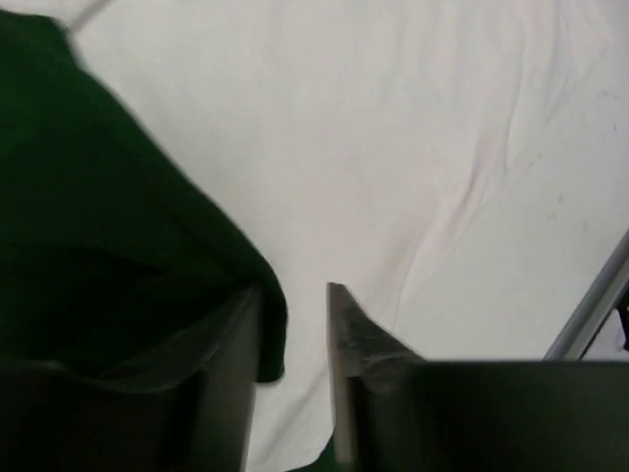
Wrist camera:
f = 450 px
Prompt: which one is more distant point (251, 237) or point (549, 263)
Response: point (549, 263)

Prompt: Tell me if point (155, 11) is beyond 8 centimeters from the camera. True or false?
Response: true

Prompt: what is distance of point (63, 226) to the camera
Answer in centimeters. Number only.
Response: 16.7

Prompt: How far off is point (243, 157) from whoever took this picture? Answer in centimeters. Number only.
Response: 21.2

